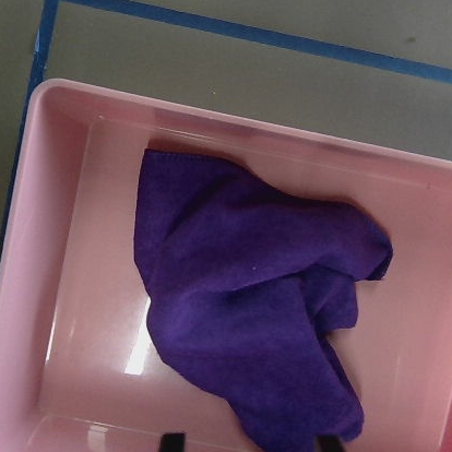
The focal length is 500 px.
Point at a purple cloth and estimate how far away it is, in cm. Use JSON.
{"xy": [249, 289], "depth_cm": 33.7}
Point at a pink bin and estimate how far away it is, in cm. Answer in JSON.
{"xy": [36, 257], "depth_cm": 31.2}
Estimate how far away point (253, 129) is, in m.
0.274
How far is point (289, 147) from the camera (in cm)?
35.9
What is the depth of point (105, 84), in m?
0.369
